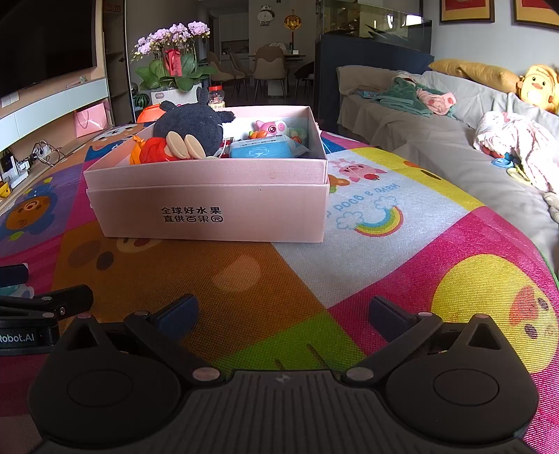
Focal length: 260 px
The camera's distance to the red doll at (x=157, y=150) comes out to seventeen centimetres.
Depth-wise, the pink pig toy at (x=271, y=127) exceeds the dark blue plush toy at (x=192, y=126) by six centimetres.
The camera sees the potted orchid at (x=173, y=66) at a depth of ninety-one centimetres.
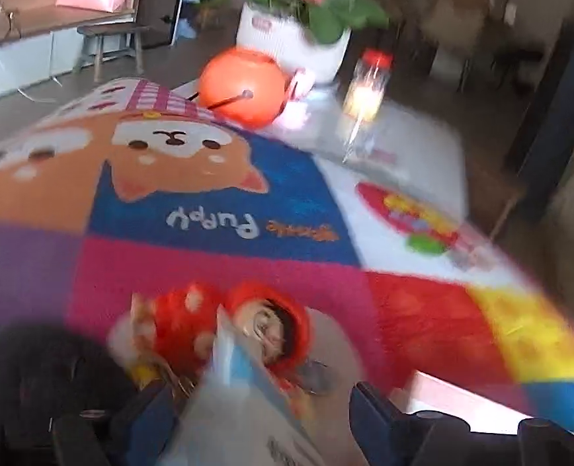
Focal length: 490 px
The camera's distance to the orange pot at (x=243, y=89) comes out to seventy-five centimetres.
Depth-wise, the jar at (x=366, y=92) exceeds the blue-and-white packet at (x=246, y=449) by ninety-one centimetres.
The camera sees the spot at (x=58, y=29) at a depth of one hundred seventy-four centimetres.
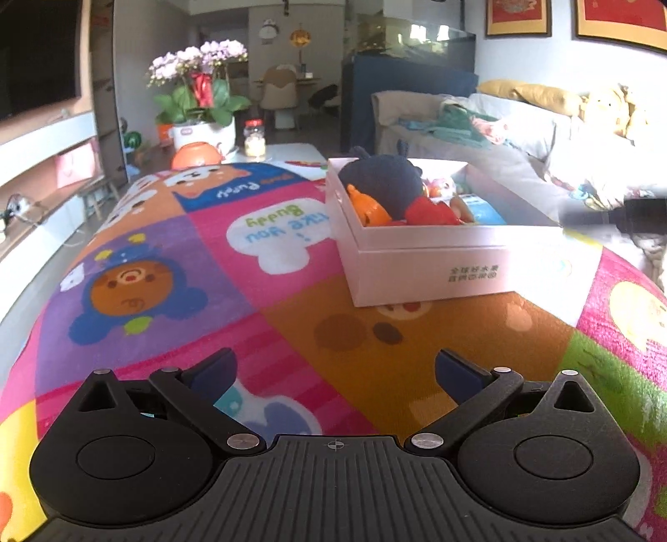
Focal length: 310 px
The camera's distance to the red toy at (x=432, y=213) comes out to twenty-two centimetres.
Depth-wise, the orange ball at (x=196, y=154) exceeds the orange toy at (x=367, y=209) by fifty-one centimetres.
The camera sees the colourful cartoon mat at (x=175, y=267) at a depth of twenty-eight centimetres.
